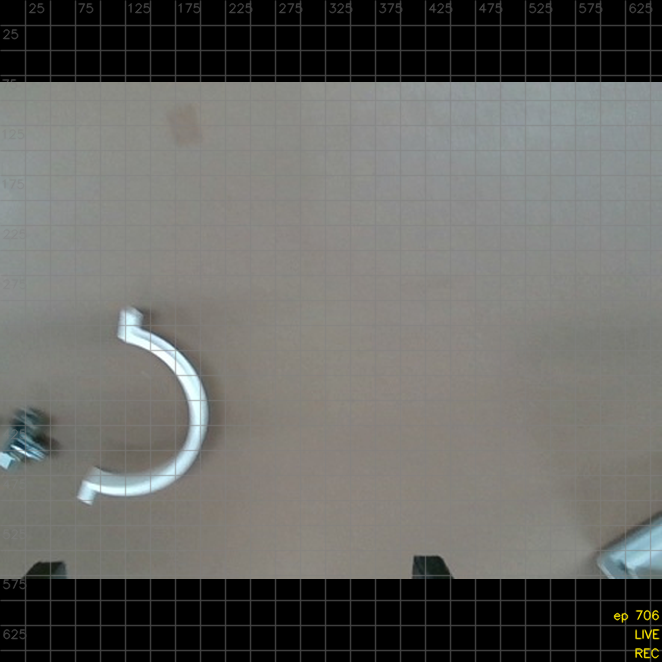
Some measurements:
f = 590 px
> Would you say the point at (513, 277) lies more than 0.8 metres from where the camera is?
no
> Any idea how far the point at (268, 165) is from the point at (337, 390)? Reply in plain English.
The real-world distance between the point at (268, 165) and the point at (337, 390) is approximately 0.208 metres.
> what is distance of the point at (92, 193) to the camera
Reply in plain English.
In camera coordinates, the point at (92, 193) has a depth of 0.492 metres.
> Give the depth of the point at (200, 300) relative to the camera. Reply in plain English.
Judging by eye, the point at (200, 300) is 0.517 metres from the camera.
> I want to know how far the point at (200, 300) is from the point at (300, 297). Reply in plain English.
The point at (300, 297) lies at a distance from the point at (200, 300) of about 0.089 metres.
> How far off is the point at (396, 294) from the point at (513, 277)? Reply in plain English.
Taking depth into account, the point at (513, 277) and the point at (396, 294) are 0.101 metres apart.
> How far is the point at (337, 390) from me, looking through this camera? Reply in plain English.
The camera is separated from the point at (337, 390) by 0.541 metres.
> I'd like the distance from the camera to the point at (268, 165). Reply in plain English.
The distance from the camera to the point at (268, 165) is 0.493 metres.
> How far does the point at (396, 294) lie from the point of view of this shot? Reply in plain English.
In this image, the depth of the point at (396, 294) is roughly 0.523 metres.
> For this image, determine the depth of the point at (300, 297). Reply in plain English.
Measured from the camera, the point at (300, 297) is 0.520 metres away.
